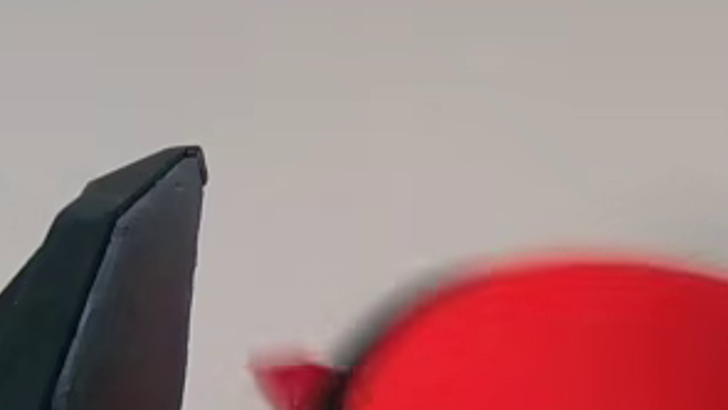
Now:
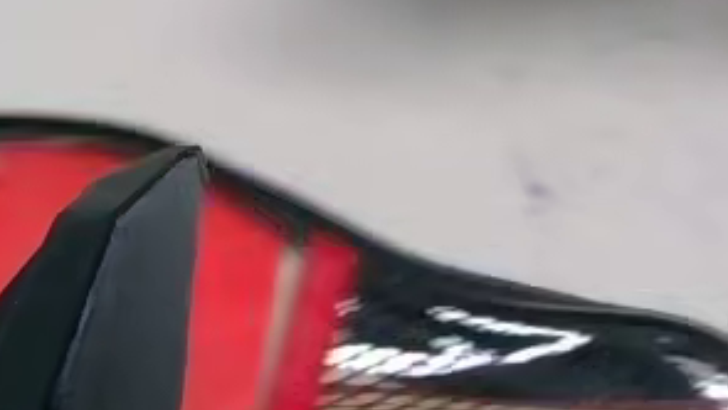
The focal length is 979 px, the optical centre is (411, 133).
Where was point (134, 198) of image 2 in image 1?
on the gripper
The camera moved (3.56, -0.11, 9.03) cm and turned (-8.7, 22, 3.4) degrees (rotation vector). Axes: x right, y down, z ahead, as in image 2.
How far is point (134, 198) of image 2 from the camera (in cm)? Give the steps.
Same point in image 1: it moves with the camera, so can't triangulate
Estimated depth ≈ 10.3 cm
